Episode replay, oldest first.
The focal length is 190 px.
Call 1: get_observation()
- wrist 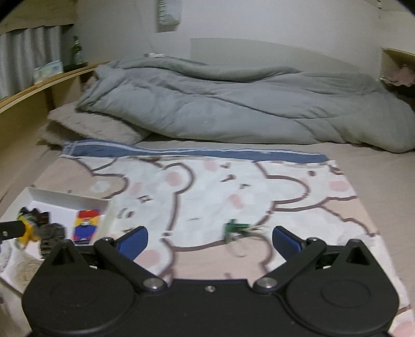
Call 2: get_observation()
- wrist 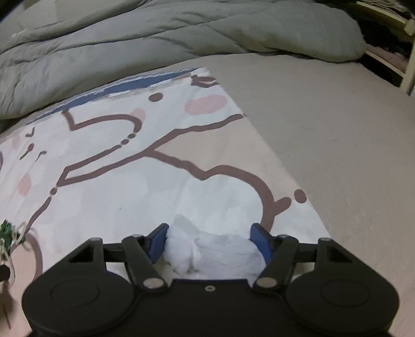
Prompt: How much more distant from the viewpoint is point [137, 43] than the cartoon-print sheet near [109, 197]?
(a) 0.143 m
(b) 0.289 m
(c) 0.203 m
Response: (c)

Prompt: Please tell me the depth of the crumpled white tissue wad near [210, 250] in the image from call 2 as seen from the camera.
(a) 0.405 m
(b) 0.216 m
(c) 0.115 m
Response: (c)

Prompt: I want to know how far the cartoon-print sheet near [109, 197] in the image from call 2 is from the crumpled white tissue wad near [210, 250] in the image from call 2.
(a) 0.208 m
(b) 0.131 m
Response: (b)

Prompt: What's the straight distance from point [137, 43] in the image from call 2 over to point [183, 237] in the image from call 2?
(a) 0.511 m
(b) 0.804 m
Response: (a)

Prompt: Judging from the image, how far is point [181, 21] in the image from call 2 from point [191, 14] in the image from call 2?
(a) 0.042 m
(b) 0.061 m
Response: (a)

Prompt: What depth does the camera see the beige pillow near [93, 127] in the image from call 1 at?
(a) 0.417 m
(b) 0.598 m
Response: (b)

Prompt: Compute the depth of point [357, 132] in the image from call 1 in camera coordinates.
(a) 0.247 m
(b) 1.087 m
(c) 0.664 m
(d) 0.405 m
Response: (c)

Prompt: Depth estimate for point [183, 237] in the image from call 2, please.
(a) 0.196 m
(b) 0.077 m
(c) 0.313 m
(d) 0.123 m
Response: (d)

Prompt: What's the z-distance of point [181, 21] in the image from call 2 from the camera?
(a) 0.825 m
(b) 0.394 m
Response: (b)

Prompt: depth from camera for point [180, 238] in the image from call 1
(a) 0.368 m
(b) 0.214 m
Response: (a)

